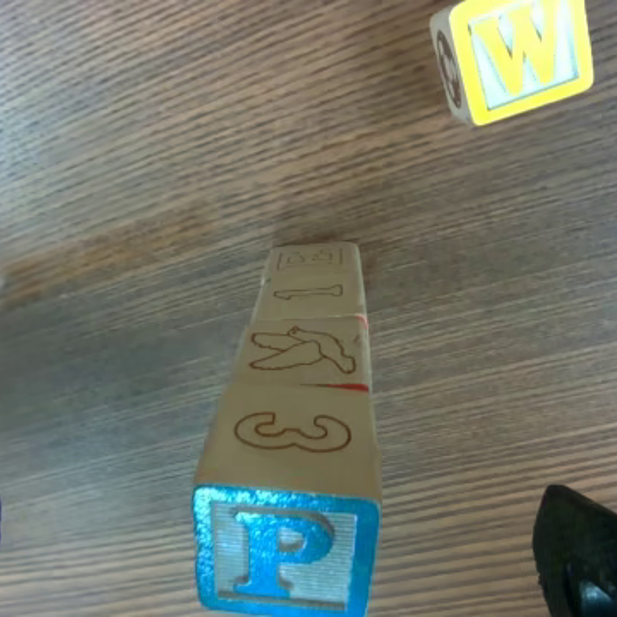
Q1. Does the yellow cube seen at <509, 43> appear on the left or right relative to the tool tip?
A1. right

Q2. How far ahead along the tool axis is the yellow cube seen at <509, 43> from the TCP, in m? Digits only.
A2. 0.079

